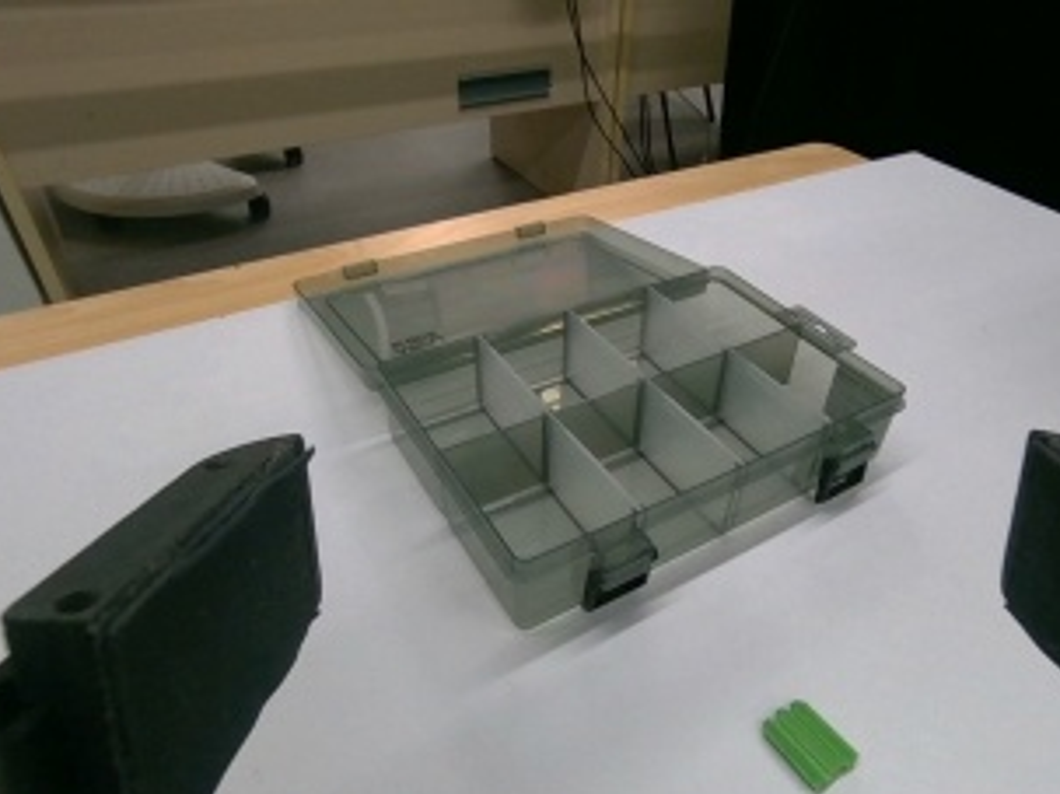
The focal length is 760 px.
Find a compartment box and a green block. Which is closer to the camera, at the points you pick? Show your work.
Compartment box: pixel (627, 428), depth ≈ 33.8 cm
Green block: pixel (809, 743), depth ≈ 24.3 cm
Comparison: 24.3 < 33.8
Closer: green block
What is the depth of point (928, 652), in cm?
27.5
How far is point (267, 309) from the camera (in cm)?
42.9
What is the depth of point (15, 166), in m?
1.17
